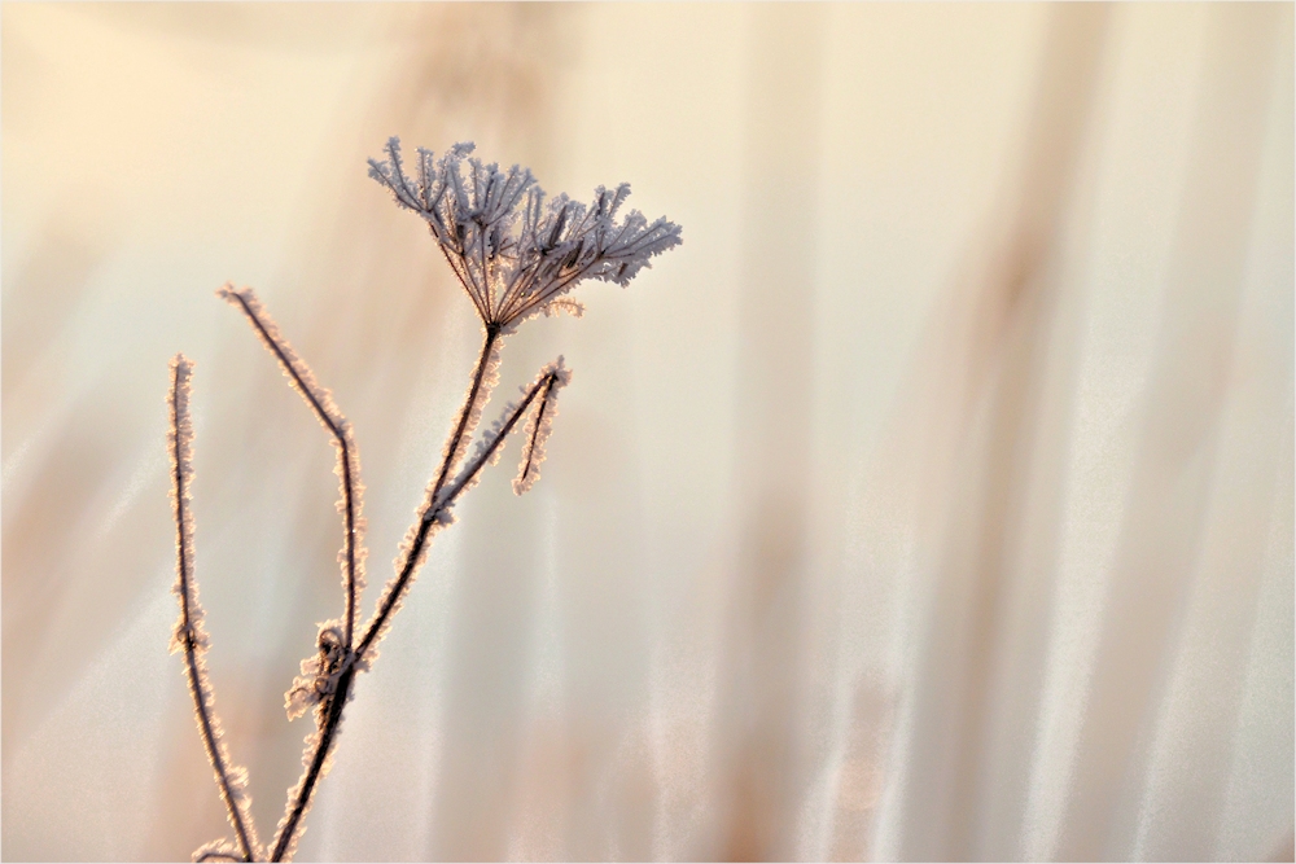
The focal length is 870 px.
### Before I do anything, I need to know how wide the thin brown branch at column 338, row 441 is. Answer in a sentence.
The width of the thin brown branch at column 338, row 441 is 0.3 centimetres.

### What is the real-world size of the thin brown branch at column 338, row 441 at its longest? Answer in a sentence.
From one end to the other, the thin brown branch at column 338, row 441 is roughly 7.0 centimetres.

